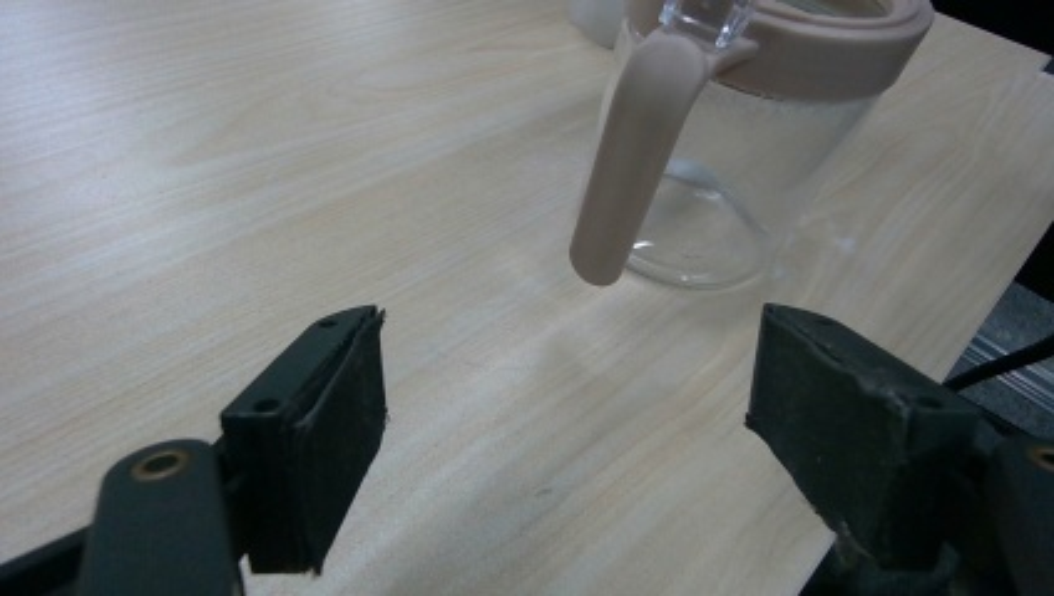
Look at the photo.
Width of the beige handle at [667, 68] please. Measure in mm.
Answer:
17 millimetres
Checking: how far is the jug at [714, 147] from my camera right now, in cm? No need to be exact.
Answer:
15 centimetres
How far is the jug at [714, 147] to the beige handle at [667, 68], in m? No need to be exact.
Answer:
0.04 metres
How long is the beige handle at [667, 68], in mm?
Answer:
67 millimetres
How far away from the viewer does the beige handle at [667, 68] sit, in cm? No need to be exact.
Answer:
12 centimetres
